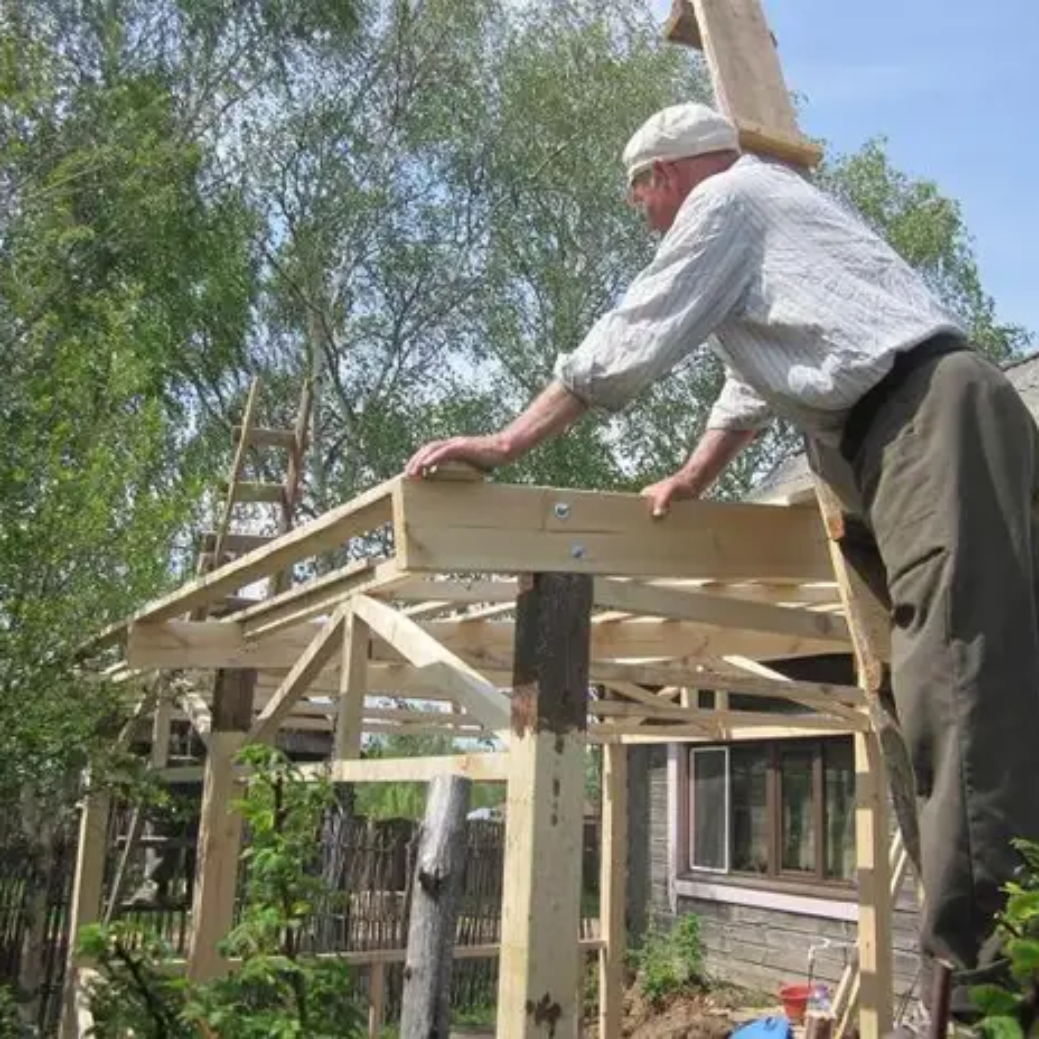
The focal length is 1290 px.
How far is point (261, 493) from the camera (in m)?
6.29
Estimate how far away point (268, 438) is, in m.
6.95
